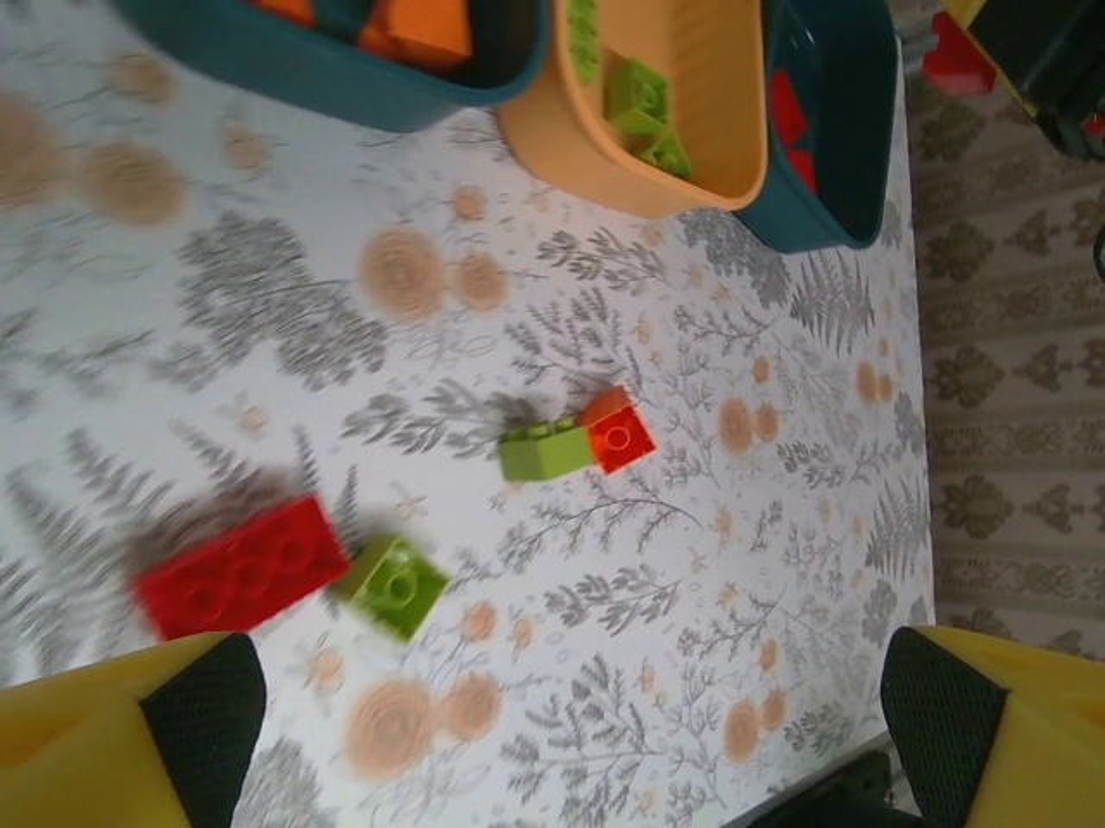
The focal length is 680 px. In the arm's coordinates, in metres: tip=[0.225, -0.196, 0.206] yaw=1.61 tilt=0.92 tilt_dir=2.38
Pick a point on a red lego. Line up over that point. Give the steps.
Red lego: pixel (235, 578)
Going straight down, the gripper lands at: (208, 578)
Offset right in the picture ≈ 0.009 m
Offset up in the picture ≈ 0.000 m
Picture right, in the arm's axes = (cos(yaw), sin(yaw)) = (cos(1.61), sin(1.61)) = (-0.039, 0.999)
Picture up, in the arm's axes = (-sin(yaw), cos(yaw)) = (-0.999, -0.039)
Move = offset right × picture right + offset up × picture up = 0.009 × (-0.039, 0.999) + 0.000 × (-0.999, -0.039) = (0.000, 0.009) m
Target = tip + move = (0.225, -0.196) + (0.000, 0.009) = (0.225, -0.187) m
Distance to move = √(0.000² + 0.009²) = 0.009 m
Already lined up (within 0.02 m)? 0.009 < 0.02, so yes
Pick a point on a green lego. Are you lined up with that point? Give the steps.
Green lego: pixel (392, 585)
Going straight down, the gripper lands at: (208, 578)
Offset right in the picture ≈ 0.070 m
Offset up in the picture ≈ -0.008 m
Picture right, in the arm's axes = (cos(yaw), sin(yaw)) = (cos(1.61), sin(1.61)) = (-0.039, 0.999)
Picture up, in the arm's axes = (-sin(yaw), cos(yaw)) = (-0.999, -0.039)
Move = offset right × picture right + offset up × picture up = 0.070 × (-0.039, 0.999) + (-0.008) × (-0.999, -0.039) = (0.005, 0.070) m
Target = tip + move = (0.225, -0.196) + (0.005, 0.070) = (0.230, -0.126) m
Distance to move = √(0.005² + 0.070²) = 0.070 m
Lined up (within 0.02 m)? 0.070 ≥ 0.02, so no
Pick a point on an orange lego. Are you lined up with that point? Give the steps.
Orange lego: pixel (423, 33)
Going straight down, the gripper lands at: (208, 578)
Offset right in the picture ≈ 0.065 m
Offset up in the picture ≈ 0.216 m
Picture right, in the arm's axes = (cos(yaw), sin(yaw)) = (cos(1.61), sin(1.61)) = (-0.039, 0.999)
Picture up, in the arm's axes = (-sin(yaw), cos(yaw)) = (-0.999, -0.039)
Move = offset right × picture right + offset up × picture up = 0.065 × (-0.039, 0.999) + 0.216 × (-0.999, -0.039) = (-0.218, 0.057) m
Target = tip + move = (0.225, -0.196) + (-0.218, 0.057) = (0.007, -0.139) m
Distance to move = √((-0.218)² + 0.057²) = 0.225 m
Lined up (within 0.02 m)? 0.225 ≥ 0.02, so no
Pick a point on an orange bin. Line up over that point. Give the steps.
Orange bin: pixel (703, 43)
Going straight down, the gripper lands at: (208, 578)
Offset right in the picture ≈ 0.262 m
Offset up in the picture ≈ 0.308 m
Picture right, in the arm's axes = (cos(yaw), sin(yaw)) = (cos(1.61), sin(1.61)) = (-0.039, 0.999)
Picture up, in the arm's axes = (-sin(yaw), cos(yaw)) = (-0.999, -0.039)
Move = offset right × picture right + offset up × picture up = 0.262 × (-0.039, 0.999) + 0.308 × (-0.999, -0.039) = (-0.318, 0.250) m
Target = tip + move = (0.225, -0.196) + (-0.318, 0.250) = (-0.093, 0.054) m
Distance to move = √((-0.318)² + 0.250²) = 0.405 m
Already lined up (within 0.02 m)? 0.405 ≥ 0.02, so no
